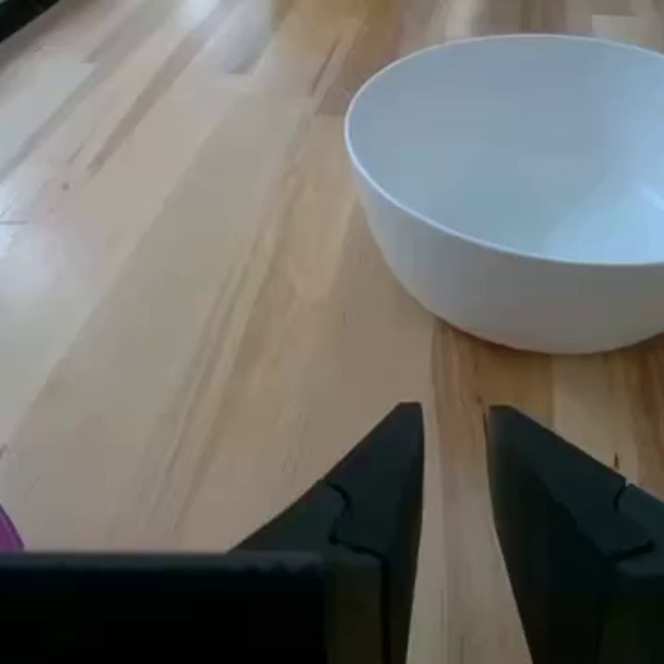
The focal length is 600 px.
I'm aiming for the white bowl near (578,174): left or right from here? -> Relative to the gripper, the white bowl near (578,174) is on the right.
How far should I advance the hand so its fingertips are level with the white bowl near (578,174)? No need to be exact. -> The fingertips would draw even with the white bowl near (578,174) after a forward move of 0.19 m.
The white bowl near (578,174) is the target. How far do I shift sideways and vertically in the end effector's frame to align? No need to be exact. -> In the end effector's frame, pointing the fingers straight at the white bowl near (578,174) calls for a shift of 0.07 m right and 0.03 m up.
